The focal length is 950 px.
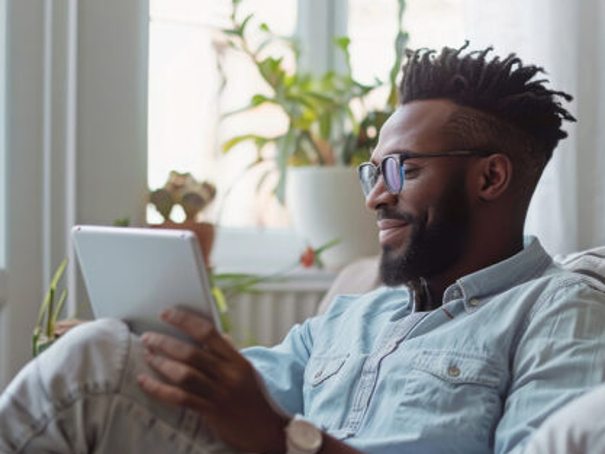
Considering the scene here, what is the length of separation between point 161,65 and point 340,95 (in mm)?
517

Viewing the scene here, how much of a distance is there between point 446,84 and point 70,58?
1.13 meters

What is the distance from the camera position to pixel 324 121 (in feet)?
8.98

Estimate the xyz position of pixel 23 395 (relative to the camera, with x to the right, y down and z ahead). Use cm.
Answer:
(-31, 19, 106)

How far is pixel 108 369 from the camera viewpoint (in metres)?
1.05

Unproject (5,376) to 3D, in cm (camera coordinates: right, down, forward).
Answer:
(-69, 35, 220)

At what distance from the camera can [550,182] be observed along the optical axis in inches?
103

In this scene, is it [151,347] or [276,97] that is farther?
[276,97]

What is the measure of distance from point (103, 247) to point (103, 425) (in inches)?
8.4

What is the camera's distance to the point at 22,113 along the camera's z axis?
2.28 metres

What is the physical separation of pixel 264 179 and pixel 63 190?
2.26 ft

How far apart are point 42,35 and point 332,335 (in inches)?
47.2

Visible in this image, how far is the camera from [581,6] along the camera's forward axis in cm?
269

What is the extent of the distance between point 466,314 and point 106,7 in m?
1.36

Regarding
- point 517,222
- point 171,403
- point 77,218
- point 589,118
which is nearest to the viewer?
point 171,403

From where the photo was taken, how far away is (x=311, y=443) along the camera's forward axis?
1063 millimetres

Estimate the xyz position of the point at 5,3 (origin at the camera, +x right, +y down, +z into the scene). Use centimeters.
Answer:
(-70, -53, 224)

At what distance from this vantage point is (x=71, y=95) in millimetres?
2281

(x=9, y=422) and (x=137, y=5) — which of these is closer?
(x=9, y=422)

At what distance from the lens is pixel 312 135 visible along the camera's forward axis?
2.76 meters

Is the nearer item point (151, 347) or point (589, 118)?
point (151, 347)

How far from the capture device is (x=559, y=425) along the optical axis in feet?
3.09

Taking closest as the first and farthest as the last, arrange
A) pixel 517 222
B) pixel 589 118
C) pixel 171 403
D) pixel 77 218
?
1. pixel 171 403
2. pixel 517 222
3. pixel 77 218
4. pixel 589 118
